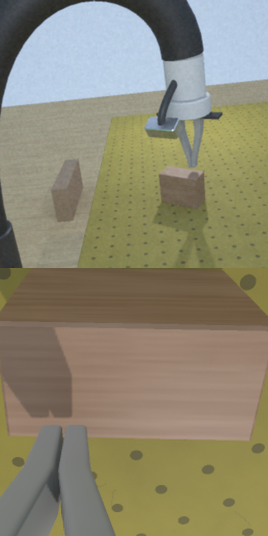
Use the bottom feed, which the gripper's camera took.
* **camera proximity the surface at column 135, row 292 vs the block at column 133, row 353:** block at column 133, row 353
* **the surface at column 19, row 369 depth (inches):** 4.6
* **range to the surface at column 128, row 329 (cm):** 11.1
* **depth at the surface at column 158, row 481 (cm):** 22.9
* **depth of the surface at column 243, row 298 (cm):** 13.5
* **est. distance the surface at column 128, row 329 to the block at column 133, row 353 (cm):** 0.8
